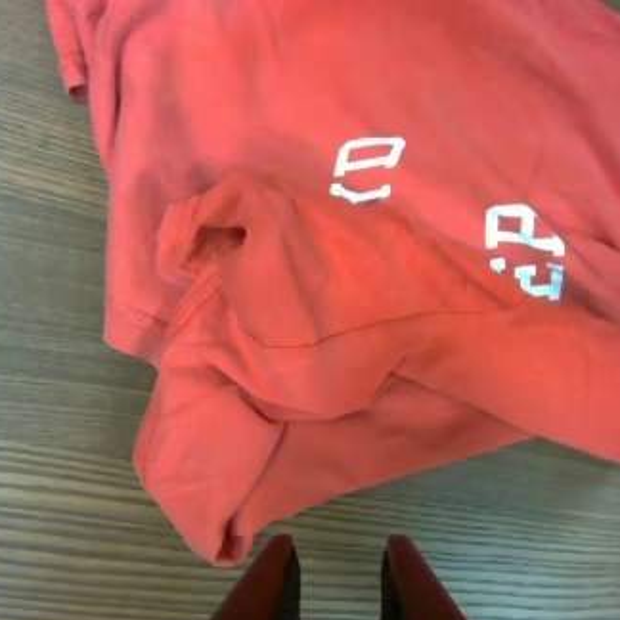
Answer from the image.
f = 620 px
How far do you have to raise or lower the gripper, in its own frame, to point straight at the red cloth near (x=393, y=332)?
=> down: 0.074 m
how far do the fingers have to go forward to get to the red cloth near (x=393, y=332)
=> 0.245 m
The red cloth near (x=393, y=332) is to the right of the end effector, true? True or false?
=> true
